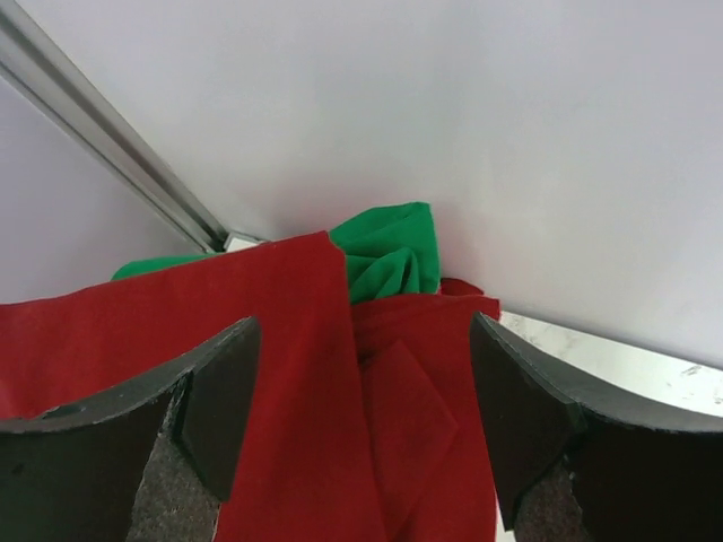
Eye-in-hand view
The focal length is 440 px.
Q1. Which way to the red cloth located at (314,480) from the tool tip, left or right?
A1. left

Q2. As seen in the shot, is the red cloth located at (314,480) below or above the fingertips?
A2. below

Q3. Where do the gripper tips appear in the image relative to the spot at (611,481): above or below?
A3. above

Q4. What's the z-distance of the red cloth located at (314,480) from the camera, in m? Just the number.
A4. 0.173

